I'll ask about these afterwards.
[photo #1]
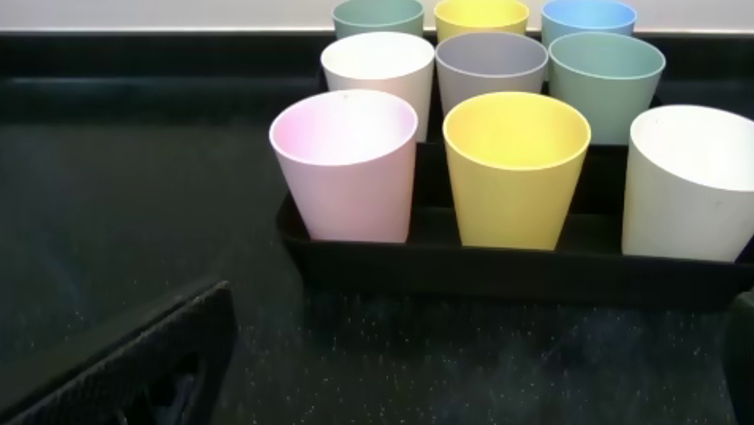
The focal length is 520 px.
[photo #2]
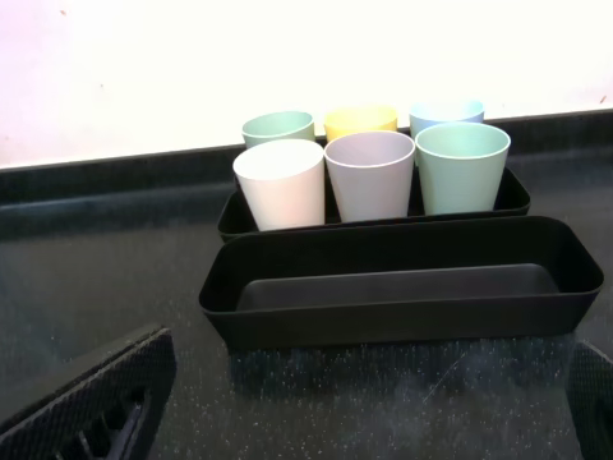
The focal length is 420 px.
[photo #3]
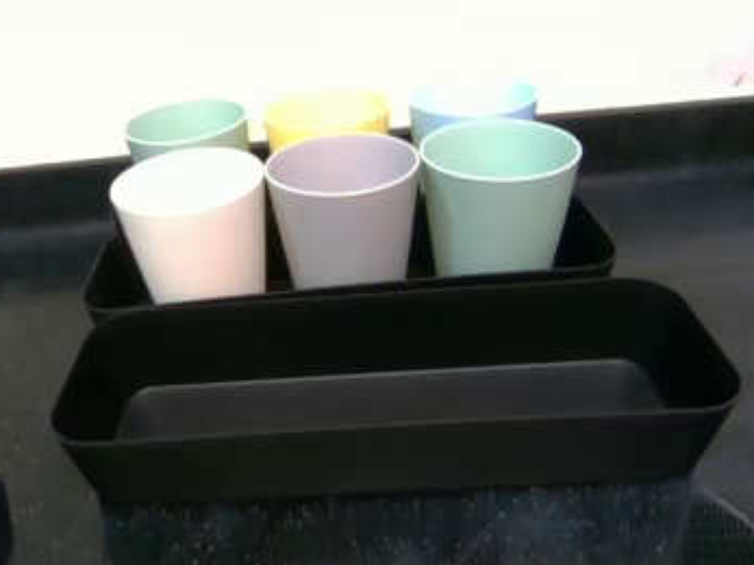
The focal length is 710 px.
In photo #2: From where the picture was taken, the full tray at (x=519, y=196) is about 35.4 cm away.
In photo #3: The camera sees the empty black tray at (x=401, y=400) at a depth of 32.8 cm.
